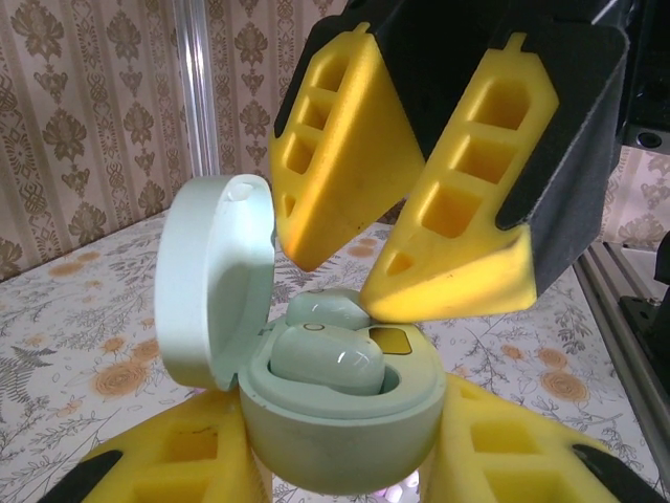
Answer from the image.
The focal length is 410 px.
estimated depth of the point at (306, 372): 6.9 centimetres.
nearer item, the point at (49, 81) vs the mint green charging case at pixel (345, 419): The mint green charging case at pixel (345, 419).
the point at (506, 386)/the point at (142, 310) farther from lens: The point at (142, 310).
